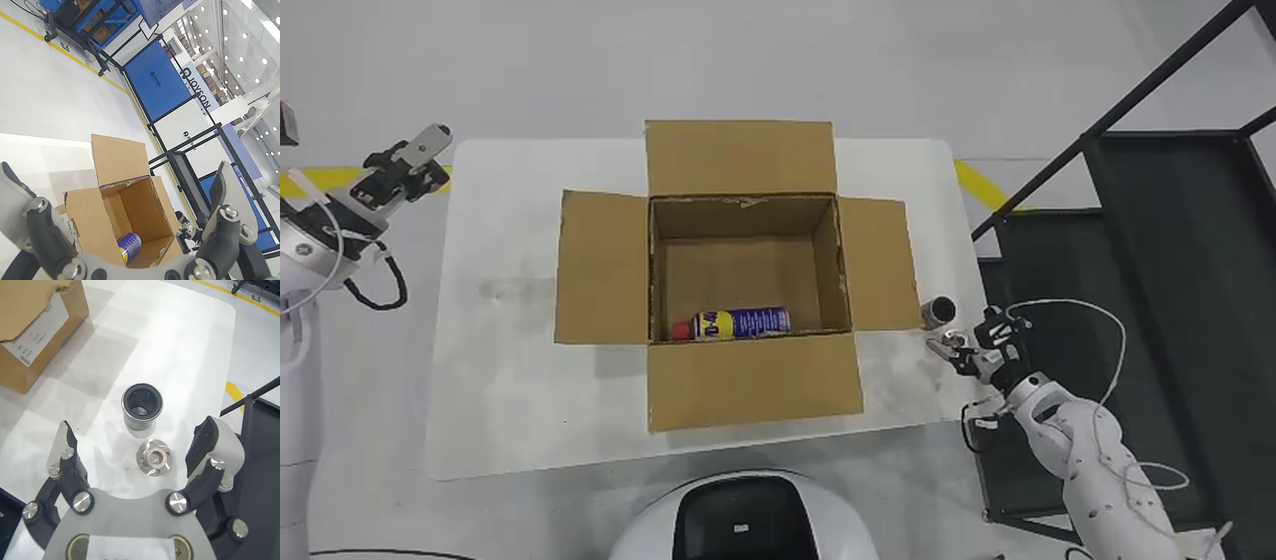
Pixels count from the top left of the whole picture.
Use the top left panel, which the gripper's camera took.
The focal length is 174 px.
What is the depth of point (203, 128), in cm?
308.2
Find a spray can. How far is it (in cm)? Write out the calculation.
Pixel: (130, 245)
Edge pixels: (126, 235), (134, 255)
Size in the image = √((134 − 126)² + (255 − 235)²) = 22 px
Real size ≈ 6.6 cm
Depth = focal length × real size / size in the image = 174 × 6.6 / 22 = 52.2 cm
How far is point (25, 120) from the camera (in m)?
1.272
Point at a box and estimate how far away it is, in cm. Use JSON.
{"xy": [138, 212], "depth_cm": 65.4}
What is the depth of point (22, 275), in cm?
7.3
